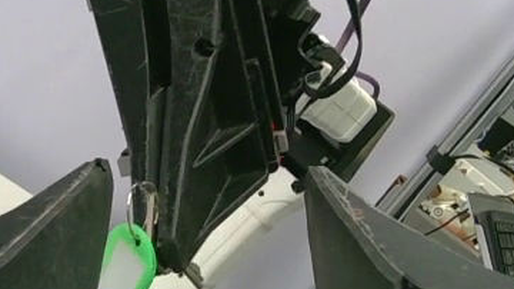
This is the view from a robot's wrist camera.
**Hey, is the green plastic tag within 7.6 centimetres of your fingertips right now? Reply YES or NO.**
YES

